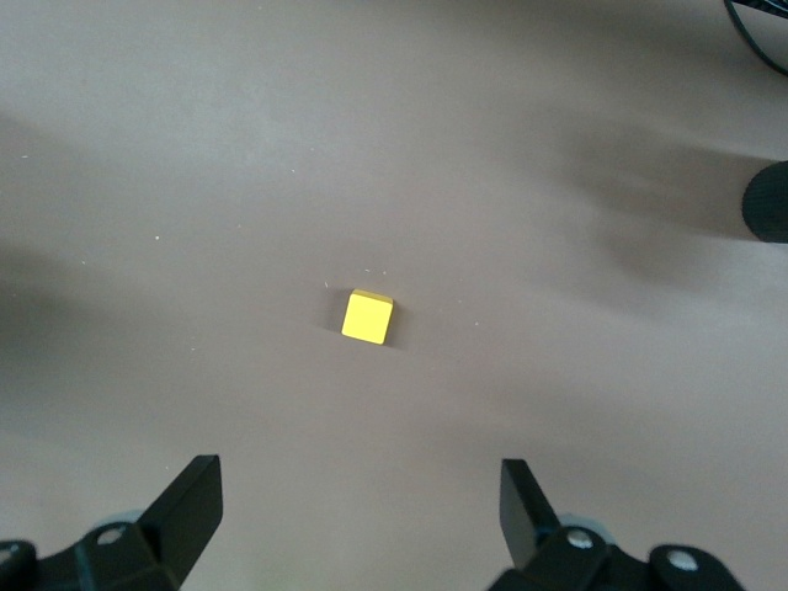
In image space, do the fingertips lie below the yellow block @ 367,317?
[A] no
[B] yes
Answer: B
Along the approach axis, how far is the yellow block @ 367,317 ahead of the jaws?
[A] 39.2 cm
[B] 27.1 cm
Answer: A
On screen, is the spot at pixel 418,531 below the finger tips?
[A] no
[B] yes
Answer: B
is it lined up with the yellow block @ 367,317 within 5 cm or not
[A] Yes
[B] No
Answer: A
